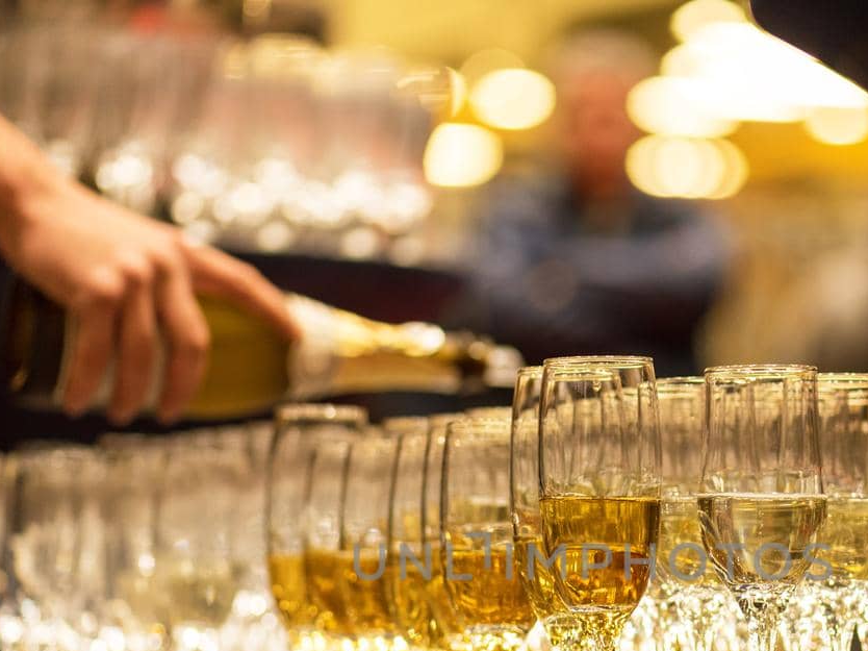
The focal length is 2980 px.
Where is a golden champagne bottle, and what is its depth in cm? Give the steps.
Pixel: (270, 355)
Endpoints: (5, 350), (519, 360)
Apparent size = √((519 - 5)² + (360 - 350)²) = 514 px
Physical size ≈ 31.4 cm
Depth = focal length × physical size / apparent size = 2980 × 31.4 / 514 = 182.0 cm
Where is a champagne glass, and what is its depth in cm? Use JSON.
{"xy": [602, 533], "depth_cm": 128.8}
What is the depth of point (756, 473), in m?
1.281
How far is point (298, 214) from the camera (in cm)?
229.3
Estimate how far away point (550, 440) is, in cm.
130.2
